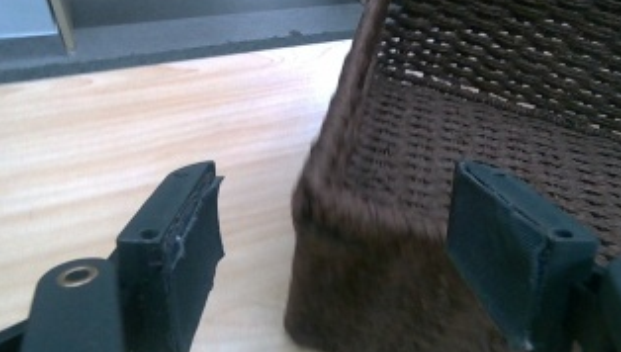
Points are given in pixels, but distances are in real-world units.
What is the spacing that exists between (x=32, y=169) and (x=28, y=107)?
6.7cm

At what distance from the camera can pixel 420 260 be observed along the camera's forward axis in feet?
0.491

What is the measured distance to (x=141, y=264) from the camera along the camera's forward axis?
6.8 centimetres

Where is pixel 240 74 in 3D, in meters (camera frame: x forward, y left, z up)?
(0.377, 0.062, 0.090)

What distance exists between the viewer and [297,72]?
15.39 inches

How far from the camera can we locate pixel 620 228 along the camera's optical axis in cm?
28.8

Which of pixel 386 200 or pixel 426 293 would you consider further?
pixel 386 200

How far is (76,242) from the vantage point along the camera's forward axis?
0.244 meters

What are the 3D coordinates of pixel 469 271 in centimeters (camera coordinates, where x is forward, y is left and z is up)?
(9.2, -3.3, -2.0)

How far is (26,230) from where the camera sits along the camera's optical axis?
245 mm

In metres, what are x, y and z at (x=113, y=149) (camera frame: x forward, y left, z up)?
(0.296, 0.139, 0.019)

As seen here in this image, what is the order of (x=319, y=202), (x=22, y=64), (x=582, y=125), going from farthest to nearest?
1. (x=22, y=64)
2. (x=582, y=125)
3. (x=319, y=202)

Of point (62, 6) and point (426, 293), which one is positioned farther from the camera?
point (62, 6)

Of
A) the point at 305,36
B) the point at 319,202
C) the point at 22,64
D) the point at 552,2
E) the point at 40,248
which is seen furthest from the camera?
the point at 305,36

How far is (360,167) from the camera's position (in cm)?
29.0

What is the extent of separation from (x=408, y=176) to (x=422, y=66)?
0.115m

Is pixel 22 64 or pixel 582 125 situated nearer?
pixel 582 125

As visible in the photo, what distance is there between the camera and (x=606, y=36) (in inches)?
12.43

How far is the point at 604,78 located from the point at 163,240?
0.368 meters

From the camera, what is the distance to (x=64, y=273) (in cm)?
6.5

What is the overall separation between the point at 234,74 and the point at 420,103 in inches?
6.33

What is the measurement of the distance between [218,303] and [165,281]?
0.174 metres

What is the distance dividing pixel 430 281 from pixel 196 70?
289 mm
